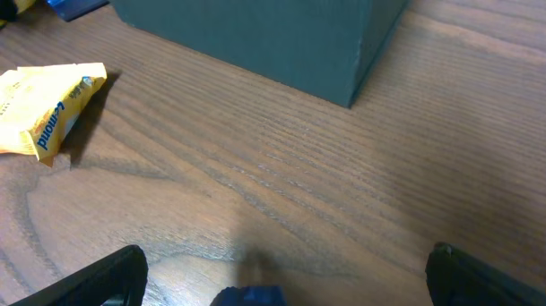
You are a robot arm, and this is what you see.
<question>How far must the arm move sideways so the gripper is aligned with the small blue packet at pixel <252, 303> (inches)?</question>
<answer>0.5 inches left.</answer>
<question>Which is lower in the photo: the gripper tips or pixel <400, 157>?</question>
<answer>The gripper tips.</answer>
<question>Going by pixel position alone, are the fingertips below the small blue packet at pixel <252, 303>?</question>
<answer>No.</answer>
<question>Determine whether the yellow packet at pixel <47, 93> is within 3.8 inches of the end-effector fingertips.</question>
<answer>No.</answer>
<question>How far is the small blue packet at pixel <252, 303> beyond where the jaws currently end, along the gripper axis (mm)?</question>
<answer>12 millimetres.</answer>
